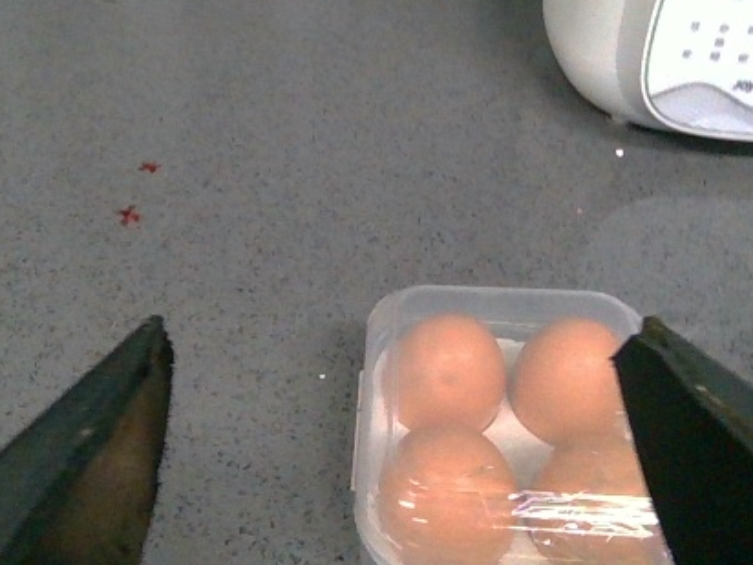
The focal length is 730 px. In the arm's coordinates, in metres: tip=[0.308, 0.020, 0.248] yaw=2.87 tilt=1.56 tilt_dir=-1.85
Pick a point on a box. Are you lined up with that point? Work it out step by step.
Box: at (525, 522)
Going straight down, the gripper lands: below the image
Error right in the image ≈ 0.041 m
Error up in the image ≈ 0.052 m
Image right, in the arm's axes = (cos(yaw), sin(yaw)) = (cos(2.87), sin(2.87)) = (-0.963, 0.268)
Image up, in the arm's axes = (-sin(yaw), cos(yaw)) = (-0.268, -0.963)
Move = error right · image right + error up · image up = 0.041 · (-0.963, 0.268) + 0.052 · (-0.268, -0.963) = (-0.053, -0.039) m
Target = tip + move = (0.308, 0.020) + (-0.053, -0.039) = (0.255, -0.019) m
Distance to move = √((-0.053)² + (-0.039)²) = 0.066 m
Lined up (within 0.02 m)? 0.066 ≥ 0.02, so no
